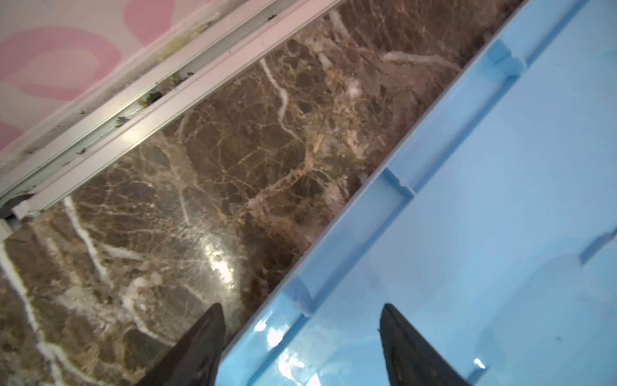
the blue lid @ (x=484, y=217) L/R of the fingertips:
right
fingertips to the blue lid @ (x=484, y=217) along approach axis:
30 mm
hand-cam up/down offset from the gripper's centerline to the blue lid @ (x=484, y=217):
up 28 mm
